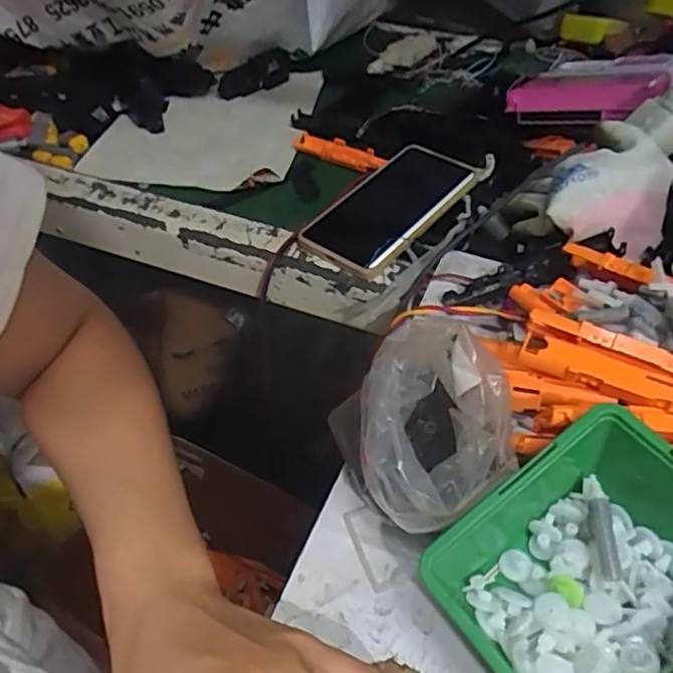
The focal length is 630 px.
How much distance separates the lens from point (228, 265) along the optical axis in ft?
1.724

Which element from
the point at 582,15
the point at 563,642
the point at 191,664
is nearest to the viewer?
the point at 191,664

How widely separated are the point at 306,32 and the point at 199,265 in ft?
1.157

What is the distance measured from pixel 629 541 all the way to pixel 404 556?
0.109 metres

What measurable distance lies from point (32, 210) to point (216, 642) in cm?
20.4

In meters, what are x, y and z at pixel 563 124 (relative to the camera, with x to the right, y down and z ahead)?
(0.203, -0.190, 0.564)

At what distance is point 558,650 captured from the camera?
0.276 meters

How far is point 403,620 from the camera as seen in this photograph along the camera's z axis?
0.300 meters

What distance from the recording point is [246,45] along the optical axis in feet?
2.406

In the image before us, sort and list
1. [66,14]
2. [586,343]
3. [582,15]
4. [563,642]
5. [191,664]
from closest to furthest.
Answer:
[191,664]
[563,642]
[586,343]
[66,14]
[582,15]

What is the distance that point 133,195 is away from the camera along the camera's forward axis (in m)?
0.559

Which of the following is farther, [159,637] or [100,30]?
[100,30]

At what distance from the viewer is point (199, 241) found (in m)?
0.522

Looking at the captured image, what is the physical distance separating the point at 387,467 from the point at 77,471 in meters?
0.164

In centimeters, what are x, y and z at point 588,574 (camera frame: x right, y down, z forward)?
(12.2, 11.5, 30.5)

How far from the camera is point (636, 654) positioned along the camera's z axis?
26.9cm

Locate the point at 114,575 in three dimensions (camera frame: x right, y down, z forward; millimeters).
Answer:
(-103, 110, 291)

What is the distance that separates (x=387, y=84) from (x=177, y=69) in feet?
0.804

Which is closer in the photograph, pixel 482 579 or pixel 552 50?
pixel 482 579

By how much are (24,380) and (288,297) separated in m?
0.222

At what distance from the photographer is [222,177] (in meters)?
0.603

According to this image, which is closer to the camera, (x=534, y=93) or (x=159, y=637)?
(x=159, y=637)

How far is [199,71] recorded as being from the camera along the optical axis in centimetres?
70.3
